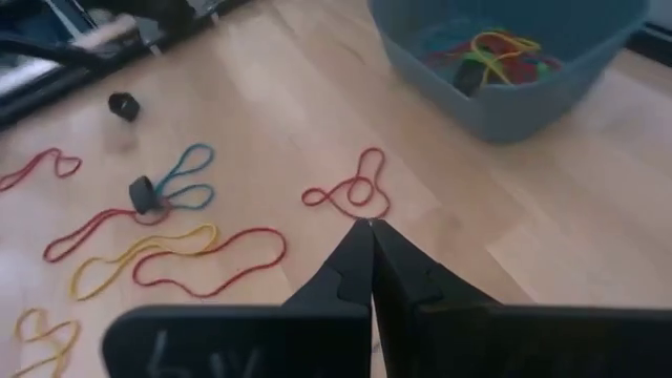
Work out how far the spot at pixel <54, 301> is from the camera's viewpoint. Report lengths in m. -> 0.314m
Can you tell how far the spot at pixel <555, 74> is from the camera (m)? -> 0.224m
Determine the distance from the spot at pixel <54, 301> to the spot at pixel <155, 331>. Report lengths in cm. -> 38.3cm
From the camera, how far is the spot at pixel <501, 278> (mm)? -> 234mm
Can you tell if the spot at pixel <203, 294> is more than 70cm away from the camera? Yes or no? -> No
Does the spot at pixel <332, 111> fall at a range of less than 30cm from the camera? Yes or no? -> No
